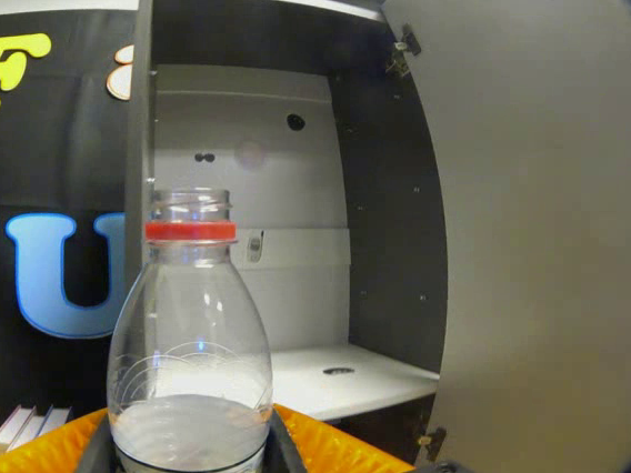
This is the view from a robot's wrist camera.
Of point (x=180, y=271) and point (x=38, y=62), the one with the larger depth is point (x=38, y=62).
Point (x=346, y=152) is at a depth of 67.7 cm.
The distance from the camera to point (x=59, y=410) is 39.6 cm.
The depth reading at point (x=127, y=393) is 8.9 cm.
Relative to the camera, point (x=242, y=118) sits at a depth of 62.5 cm.
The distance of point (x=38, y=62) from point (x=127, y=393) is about 98.5 cm.
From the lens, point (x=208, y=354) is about 9.4 cm away.
